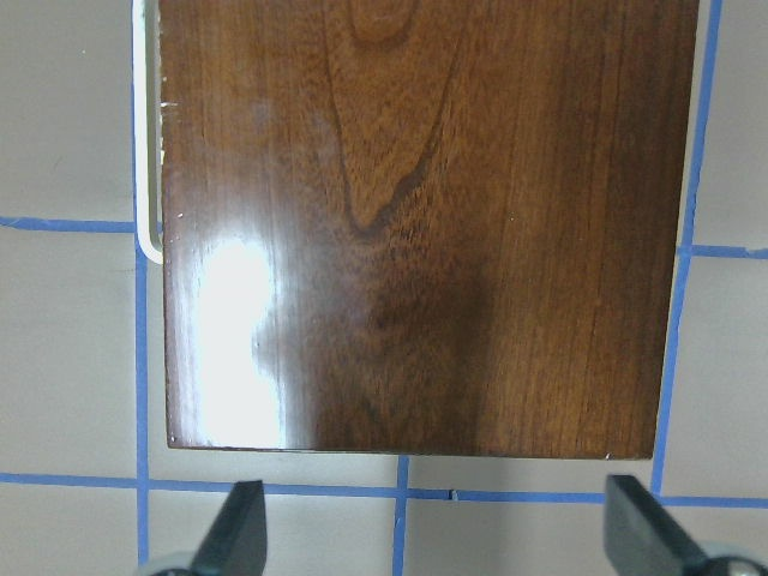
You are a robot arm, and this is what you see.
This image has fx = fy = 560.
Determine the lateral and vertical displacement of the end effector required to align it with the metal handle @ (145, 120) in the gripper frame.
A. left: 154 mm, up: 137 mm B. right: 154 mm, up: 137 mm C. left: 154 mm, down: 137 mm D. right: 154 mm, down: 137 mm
A
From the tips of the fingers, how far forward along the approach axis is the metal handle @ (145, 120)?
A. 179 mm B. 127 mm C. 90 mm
A
